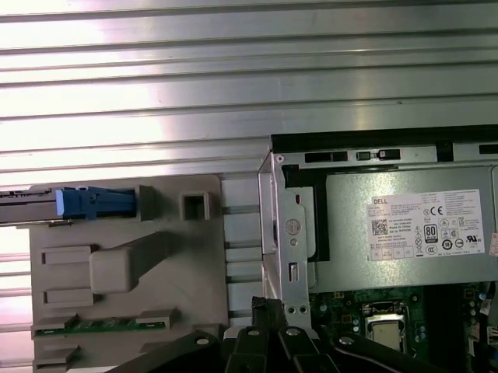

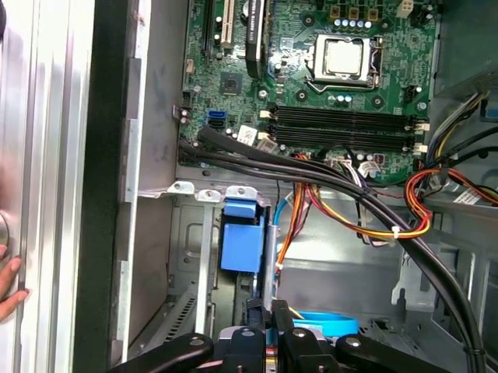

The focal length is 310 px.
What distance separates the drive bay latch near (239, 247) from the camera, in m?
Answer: 0.172
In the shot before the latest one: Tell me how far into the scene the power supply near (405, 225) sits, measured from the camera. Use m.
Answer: 0.200
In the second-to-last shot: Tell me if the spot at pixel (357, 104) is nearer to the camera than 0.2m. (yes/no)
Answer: no
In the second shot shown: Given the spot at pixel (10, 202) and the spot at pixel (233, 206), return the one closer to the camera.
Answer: spot at pixel (233, 206)
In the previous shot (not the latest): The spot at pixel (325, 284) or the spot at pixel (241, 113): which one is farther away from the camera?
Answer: spot at pixel (241, 113)
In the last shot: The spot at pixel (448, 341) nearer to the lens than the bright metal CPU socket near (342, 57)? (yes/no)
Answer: yes
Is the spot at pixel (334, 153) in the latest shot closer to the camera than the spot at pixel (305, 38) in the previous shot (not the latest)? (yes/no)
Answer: yes
